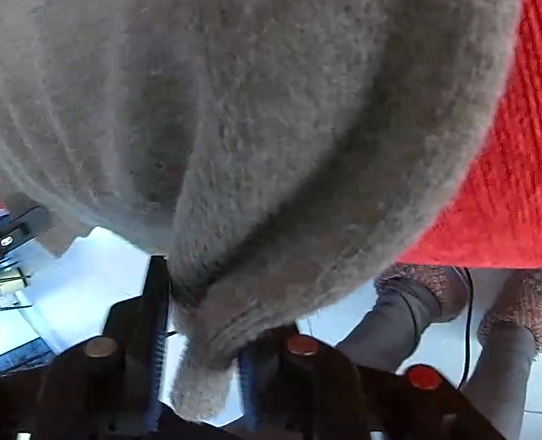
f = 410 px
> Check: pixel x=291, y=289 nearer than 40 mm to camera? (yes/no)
No.
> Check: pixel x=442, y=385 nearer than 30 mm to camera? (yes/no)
No.
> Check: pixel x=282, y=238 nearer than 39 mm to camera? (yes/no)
No.
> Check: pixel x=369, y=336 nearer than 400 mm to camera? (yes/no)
No.
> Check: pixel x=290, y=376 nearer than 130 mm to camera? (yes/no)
Yes.
